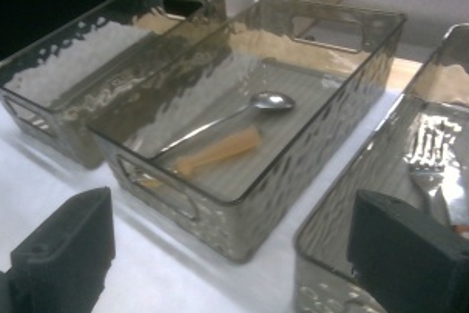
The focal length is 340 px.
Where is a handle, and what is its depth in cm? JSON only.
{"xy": [242, 142], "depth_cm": 31.2}
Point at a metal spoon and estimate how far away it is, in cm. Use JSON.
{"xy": [267, 100], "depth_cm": 35.3}
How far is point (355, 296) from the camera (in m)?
0.155
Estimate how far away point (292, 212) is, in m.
0.273
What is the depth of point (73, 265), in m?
0.072
